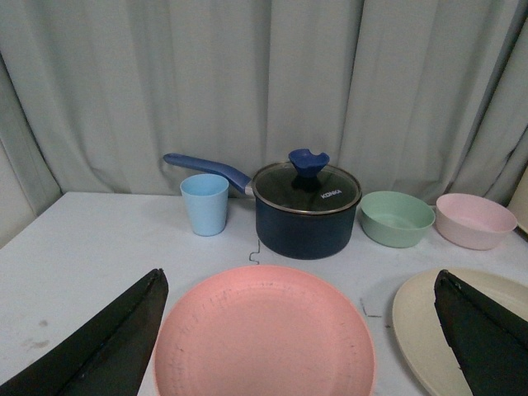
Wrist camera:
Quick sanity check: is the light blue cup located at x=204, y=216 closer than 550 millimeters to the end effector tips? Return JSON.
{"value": true}
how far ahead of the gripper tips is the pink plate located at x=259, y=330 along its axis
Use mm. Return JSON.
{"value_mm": 184}
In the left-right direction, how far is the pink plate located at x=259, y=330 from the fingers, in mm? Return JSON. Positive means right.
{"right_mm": -14}
